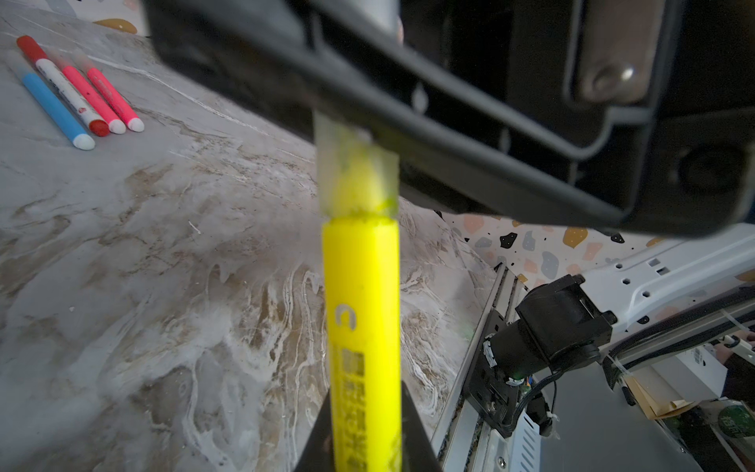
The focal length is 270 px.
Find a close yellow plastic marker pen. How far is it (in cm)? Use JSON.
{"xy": [355, 310], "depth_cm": 5.3}
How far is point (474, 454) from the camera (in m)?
0.286
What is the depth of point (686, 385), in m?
0.519
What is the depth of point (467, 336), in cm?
40.5
